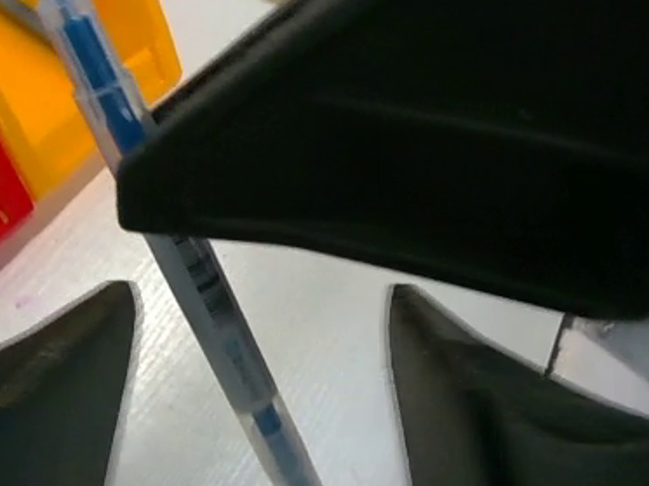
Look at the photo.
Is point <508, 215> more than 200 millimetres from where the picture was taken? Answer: No
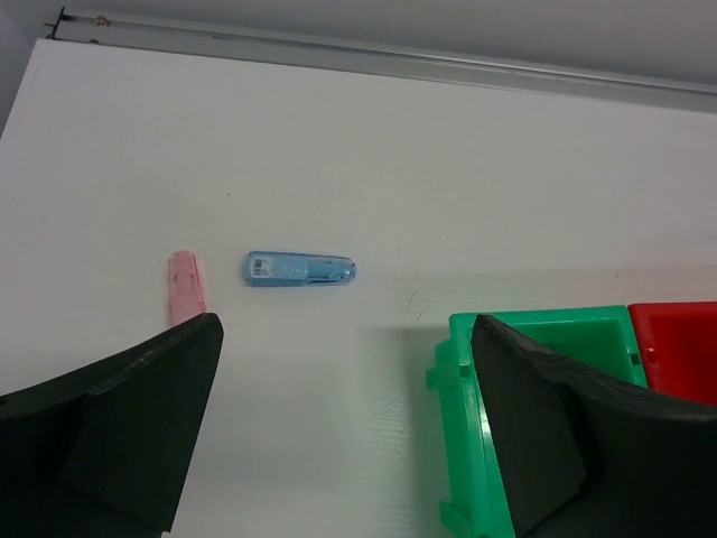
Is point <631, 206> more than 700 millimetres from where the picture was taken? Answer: No
